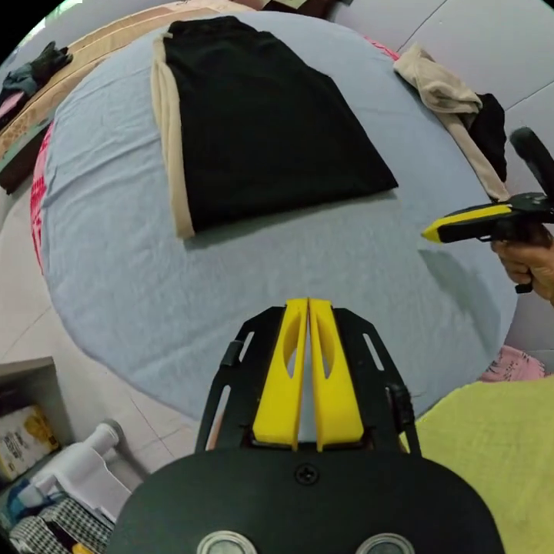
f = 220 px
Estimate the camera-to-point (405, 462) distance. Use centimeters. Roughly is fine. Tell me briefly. Depth: 4cm.
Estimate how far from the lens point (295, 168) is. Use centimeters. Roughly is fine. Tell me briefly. 28cm.
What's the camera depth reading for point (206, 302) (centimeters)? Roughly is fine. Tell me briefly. 23cm.
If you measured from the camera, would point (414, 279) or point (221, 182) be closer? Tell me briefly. It's point (221, 182).
